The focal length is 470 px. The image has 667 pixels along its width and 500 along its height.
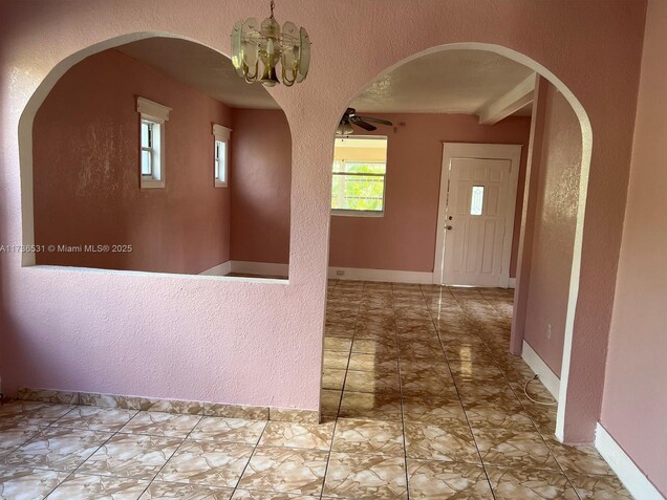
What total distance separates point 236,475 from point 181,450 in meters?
0.38

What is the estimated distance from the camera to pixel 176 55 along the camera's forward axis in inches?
160

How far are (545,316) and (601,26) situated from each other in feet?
6.80

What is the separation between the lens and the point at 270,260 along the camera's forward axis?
7293 mm

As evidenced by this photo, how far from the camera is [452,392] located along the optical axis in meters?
3.34

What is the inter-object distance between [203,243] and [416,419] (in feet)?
13.6

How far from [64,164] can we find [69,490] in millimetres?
2286

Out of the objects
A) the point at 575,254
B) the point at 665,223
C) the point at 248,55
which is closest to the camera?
the point at 248,55

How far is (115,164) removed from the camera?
4097mm

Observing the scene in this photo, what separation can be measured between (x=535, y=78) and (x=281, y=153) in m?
3.89

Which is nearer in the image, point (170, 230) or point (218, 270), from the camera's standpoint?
point (170, 230)

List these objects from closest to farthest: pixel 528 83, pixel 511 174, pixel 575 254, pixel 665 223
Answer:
pixel 665 223
pixel 575 254
pixel 528 83
pixel 511 174

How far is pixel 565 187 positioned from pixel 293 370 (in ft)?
7.57

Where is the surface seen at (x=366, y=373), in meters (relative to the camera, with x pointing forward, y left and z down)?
(3.61, -0.25, 0.95)

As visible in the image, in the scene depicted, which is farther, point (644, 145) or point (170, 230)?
point (170, 230)

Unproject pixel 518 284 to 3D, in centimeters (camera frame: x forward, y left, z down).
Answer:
(418, -164, 31)

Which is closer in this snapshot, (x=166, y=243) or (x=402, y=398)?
(x=402, y=398)

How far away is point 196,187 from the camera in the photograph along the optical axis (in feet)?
19.1

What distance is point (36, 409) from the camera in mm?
2857

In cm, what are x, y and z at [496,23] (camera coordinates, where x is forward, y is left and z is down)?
(243, -84, -117)

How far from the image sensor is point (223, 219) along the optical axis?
697cm

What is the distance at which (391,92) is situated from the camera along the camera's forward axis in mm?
5361

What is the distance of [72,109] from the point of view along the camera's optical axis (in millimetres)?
3487
